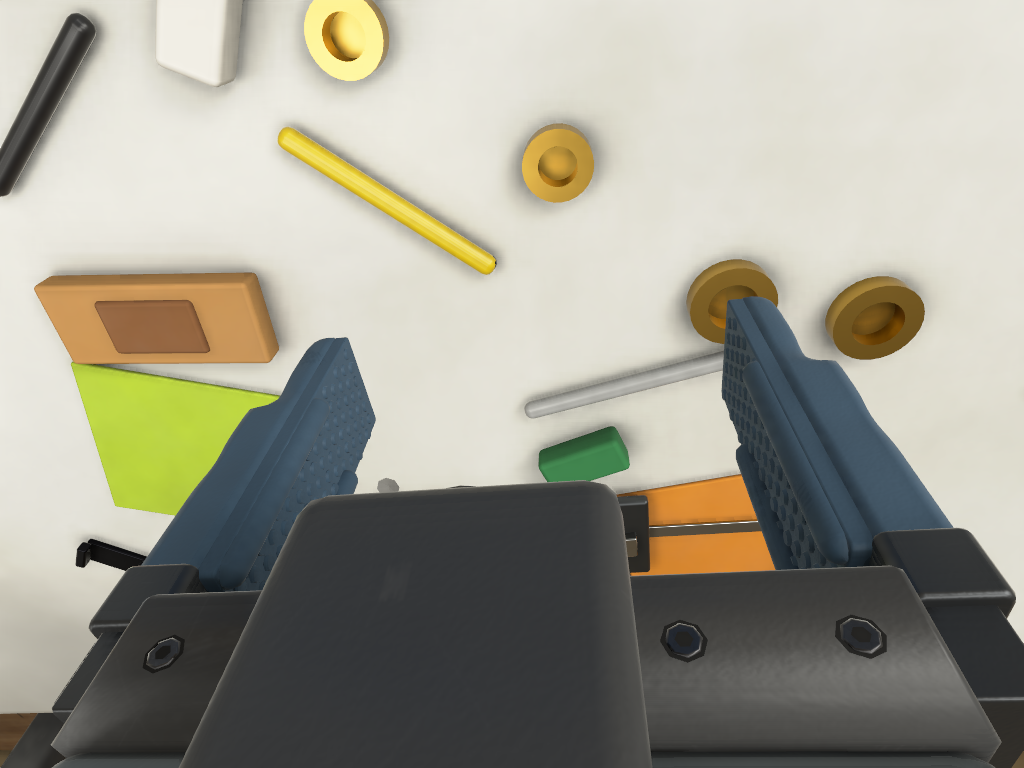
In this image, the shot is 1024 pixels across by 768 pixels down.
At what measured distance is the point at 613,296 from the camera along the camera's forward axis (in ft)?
1.159

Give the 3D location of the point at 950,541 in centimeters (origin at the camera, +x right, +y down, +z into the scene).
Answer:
(5.7, 2.1, 7.9)

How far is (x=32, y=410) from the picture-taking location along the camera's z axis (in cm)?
43.1

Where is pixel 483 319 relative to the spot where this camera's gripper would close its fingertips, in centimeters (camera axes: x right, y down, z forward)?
(-2.4, -3.4, 20.9)

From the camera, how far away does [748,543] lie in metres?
0.462

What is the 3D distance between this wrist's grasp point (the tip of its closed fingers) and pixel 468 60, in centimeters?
19.8

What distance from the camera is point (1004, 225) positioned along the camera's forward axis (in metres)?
0.317

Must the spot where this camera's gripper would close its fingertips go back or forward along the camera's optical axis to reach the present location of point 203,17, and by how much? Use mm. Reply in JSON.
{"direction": "forward", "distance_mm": 105}

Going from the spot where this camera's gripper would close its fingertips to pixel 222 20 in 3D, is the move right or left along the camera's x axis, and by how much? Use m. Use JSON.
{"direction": "left", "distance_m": 0.134}

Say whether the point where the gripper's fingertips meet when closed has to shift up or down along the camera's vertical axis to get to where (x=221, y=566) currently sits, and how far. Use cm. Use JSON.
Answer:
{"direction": "down", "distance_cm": 3.5}

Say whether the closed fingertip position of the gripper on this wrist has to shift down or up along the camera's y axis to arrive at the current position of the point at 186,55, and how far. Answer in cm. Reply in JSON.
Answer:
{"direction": "up", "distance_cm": 14.3}

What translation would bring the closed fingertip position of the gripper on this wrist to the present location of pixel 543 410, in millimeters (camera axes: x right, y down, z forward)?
(14, 22, 234)

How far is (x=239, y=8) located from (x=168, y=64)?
0.041 m

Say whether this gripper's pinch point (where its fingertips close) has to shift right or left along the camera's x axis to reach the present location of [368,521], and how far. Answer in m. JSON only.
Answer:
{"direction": "left", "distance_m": 0.020}

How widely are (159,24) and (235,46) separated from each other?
31 millimetres

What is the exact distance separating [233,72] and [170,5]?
35 millimetres

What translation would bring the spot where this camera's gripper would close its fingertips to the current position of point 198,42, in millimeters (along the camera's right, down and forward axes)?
(-146, -147, 111)

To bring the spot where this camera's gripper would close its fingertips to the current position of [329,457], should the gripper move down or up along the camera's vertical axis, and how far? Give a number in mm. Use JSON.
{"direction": "down", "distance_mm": 22}

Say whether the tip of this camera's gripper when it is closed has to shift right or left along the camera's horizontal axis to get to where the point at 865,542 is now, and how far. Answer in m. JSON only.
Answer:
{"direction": "right", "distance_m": 0.042}

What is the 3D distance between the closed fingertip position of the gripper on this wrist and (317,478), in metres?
0.061
